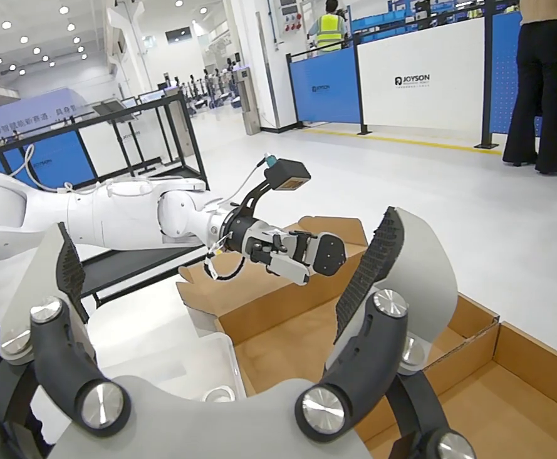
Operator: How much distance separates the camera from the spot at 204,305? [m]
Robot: 0.507 meters
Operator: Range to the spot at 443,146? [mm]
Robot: 3186 millimeters
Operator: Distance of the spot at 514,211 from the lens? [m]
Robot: 2.004 meters
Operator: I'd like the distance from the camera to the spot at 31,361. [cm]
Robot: 7.1 centimeters
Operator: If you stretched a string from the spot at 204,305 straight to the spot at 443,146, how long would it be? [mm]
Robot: 3333 millimeters
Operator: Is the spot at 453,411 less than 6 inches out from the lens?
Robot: nope
